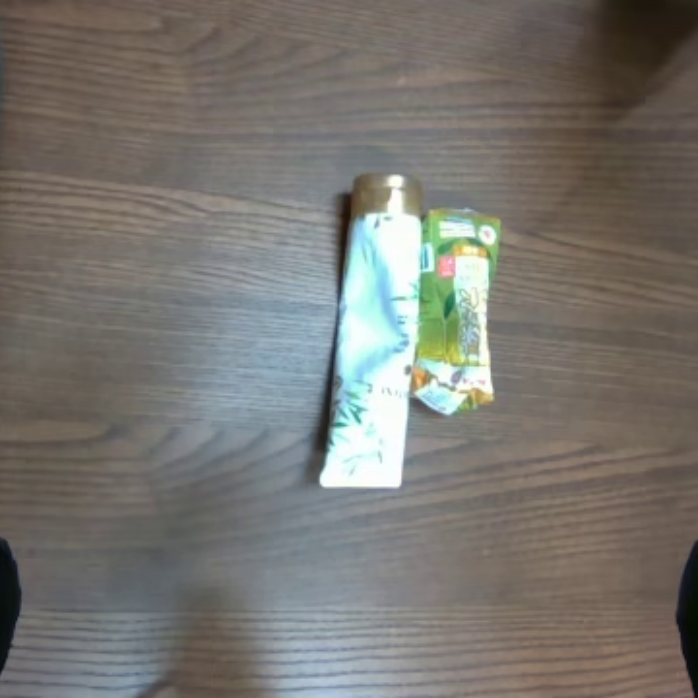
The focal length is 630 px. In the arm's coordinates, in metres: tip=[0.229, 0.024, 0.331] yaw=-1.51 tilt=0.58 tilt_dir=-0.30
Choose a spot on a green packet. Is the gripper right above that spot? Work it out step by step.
Green packet: pixel (454, 388)
Going straight down, the gripper lands at: (221, 441)
Error right in the image ≈ 0.150 m
Error up in the image ≈ 0.037 m
Image right, in the arm's axes = (cos(yaw), sin(yaw)) = (cos(-1.51), sin(-1.51)) = (0.061, -0.998)
Image up, in the arm's axes = (-sin(yaw), cos(yaw)) = (0.998, 0.061)
Move = error right * image right + error up * image up = 0.150 * (0.061, -0.998) + 0.037 * (0.998, 0.061) = (0.046, -0.147) m
Target = tip + move = (0.229, 0.024) + (0.046, -0.147) = (0.275, -0.123) m
Distance to move = sqrt(0.046^2 + (-0.147)^2) = 0.154 m
Lined up (within 0.02 m)? 0.154 >= 0.02, so no
